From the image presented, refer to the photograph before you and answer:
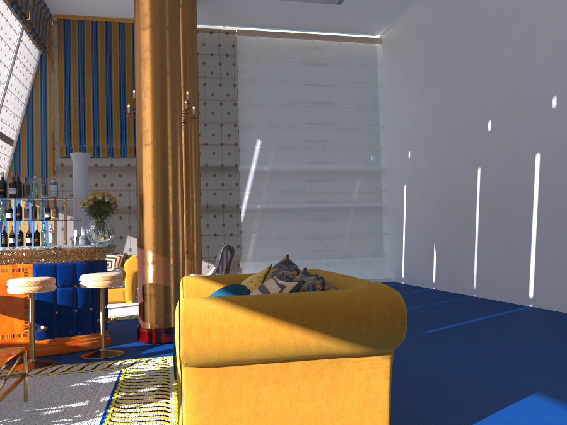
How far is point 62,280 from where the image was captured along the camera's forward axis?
5637mm

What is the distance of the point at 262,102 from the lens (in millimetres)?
12587

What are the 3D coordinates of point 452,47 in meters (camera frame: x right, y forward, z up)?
(3.02, 9.89, 2.95)

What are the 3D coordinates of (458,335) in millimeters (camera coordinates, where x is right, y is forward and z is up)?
(1832, 5784, -1293)

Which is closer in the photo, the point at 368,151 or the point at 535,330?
the point at 535,330

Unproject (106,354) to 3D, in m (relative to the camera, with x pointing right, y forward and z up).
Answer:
(-1.67, 5.36, -1.34)

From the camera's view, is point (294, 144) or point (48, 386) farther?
point (294, 144)

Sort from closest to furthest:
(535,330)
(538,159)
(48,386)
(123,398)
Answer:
1. (123,398)
2. (48,386)
3. (535,330)
4. (538,159)

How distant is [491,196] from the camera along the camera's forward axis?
8.74 meters

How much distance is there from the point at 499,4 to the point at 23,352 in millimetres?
7978

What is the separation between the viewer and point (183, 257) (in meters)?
6.18

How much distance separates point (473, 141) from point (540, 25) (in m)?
2.24

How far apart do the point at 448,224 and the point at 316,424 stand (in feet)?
27.0

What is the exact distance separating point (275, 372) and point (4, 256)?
3940 millimetres

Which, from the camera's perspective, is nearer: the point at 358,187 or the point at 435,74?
the point at 435,74

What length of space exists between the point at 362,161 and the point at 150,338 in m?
8.19

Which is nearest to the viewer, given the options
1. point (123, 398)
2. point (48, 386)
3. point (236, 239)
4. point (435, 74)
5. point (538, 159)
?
point (123, 398)

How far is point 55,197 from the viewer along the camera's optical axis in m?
6.75

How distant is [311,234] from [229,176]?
224 cm

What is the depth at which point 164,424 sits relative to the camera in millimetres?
3312

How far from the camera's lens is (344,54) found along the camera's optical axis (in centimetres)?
1303

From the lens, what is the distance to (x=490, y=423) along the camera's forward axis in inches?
122

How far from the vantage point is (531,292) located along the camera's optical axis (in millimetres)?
7783
